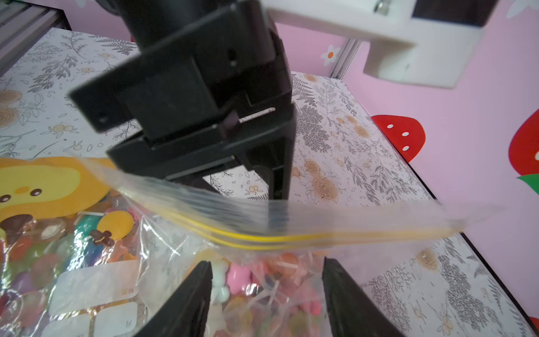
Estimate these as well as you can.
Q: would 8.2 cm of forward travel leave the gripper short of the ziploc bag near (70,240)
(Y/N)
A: N.
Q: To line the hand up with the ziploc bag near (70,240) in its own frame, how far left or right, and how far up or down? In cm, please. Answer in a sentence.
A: Shift 17.6 cm left and 4.3 cm down.
